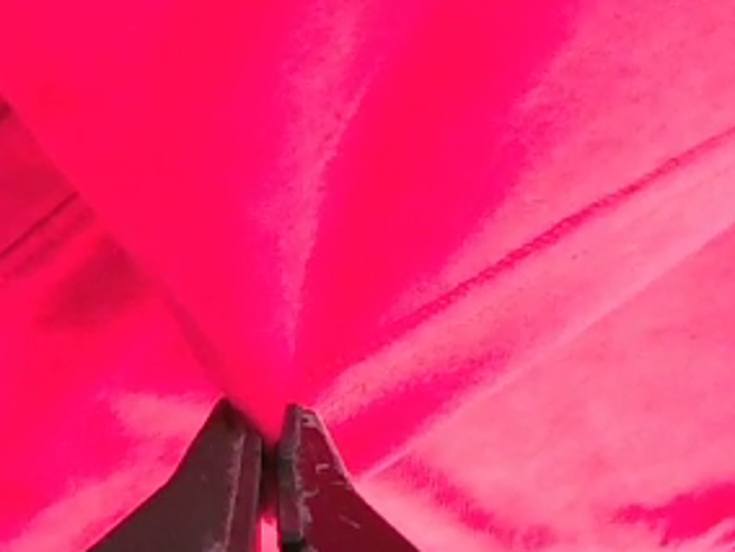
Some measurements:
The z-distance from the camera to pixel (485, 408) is 22.5 cm.
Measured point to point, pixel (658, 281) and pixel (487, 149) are 7.9 cm apart.
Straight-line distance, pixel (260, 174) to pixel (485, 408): 8.8 cm.
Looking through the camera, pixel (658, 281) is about 23.8 cm away.
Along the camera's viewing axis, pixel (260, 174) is 16.3 cm out.
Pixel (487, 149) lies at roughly 17.8 cm from the camera.
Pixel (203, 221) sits 16.3 cm from the camera.
